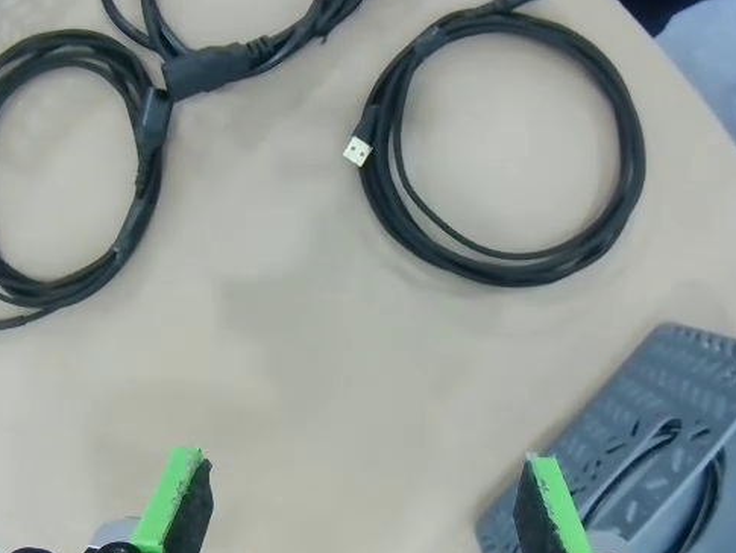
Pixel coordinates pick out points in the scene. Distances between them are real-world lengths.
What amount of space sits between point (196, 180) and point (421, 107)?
134mm

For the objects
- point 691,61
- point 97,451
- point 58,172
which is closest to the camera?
point 58,172

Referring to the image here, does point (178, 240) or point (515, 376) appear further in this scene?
point (515, 376)

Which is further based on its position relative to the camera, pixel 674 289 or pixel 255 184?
pixel 674 289

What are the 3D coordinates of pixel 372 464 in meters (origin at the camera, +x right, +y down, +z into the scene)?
(0.003, 0.116, 0.329)

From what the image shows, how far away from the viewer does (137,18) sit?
0.289 meters

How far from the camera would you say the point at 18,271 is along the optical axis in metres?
0.302

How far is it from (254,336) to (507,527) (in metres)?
0.191

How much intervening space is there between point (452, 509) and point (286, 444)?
11.8 centimetres

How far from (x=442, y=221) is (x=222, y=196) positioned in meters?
0.124

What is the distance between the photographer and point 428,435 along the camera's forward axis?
0.329m

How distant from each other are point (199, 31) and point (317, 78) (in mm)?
77

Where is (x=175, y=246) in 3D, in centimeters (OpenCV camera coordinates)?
(-11.1, -1.8, 30.7)

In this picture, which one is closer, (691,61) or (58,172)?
(58,172)

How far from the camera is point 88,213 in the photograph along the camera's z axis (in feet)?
0.988

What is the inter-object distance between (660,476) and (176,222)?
29.1cm

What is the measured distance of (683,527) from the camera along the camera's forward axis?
1.138ft

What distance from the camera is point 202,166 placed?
0.302 metres

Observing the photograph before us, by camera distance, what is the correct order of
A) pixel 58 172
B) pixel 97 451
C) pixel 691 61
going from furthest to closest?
1. pixel 691 61
2. pixel 97 451
3. pixel 58 172

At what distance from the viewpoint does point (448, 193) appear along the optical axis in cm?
31.1

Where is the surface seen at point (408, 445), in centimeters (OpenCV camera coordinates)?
(2.6, 10.4, 32.9)

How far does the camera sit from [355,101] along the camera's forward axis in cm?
30.3

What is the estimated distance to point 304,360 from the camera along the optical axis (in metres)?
0.319
